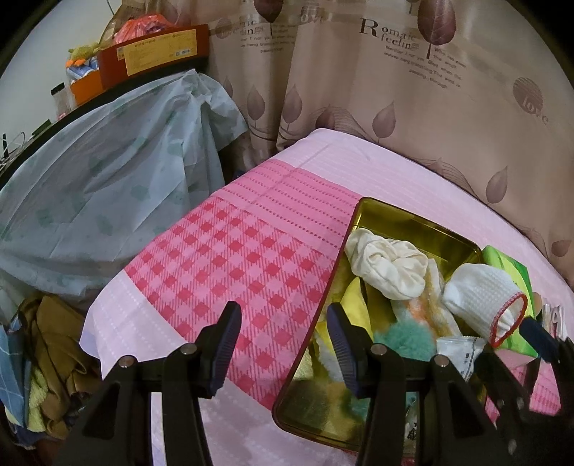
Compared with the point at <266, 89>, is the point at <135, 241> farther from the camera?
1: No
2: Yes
2
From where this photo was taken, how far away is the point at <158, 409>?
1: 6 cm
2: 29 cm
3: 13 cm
3
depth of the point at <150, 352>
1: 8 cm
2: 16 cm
2
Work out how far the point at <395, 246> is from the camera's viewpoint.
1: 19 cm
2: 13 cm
1
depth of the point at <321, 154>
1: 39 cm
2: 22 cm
1
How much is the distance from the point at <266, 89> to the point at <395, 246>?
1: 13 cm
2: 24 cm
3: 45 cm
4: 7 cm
3
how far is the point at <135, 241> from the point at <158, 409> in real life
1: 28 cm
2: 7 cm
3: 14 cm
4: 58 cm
4
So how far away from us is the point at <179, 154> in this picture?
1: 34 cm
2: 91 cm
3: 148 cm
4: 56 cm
4
